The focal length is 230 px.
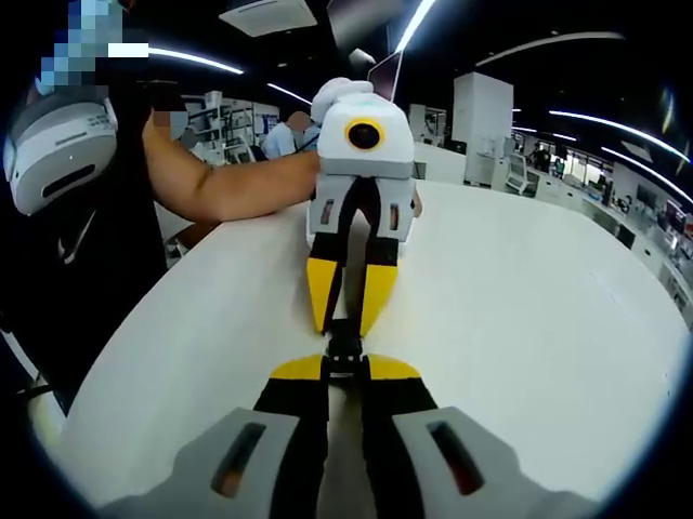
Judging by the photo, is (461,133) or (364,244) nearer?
(364,244)

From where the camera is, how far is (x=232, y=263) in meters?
0.224

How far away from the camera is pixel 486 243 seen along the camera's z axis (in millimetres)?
295

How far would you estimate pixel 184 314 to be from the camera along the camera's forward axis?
0.506 feet

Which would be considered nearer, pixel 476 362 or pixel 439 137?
pixel 476 362

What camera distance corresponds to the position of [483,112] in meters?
3.316

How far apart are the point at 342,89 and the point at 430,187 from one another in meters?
0.463

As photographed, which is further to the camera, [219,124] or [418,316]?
[219,124]

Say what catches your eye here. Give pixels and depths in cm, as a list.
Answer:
- buckle (343, 348): 12.9 cm

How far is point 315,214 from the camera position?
178 millimetres

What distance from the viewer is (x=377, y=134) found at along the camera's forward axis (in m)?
0.146

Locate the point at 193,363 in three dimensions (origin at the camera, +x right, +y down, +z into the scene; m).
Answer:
(-0.104, 0.072, 0.117)

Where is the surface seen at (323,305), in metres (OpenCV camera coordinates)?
(-0.015, 0.032, 0.152)

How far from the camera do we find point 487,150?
3.683 meters

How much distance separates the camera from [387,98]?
0.587 metres

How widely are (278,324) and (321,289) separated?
43 millimetres

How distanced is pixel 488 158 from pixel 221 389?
522.1 centimetres

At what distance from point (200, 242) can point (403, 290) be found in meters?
0.262
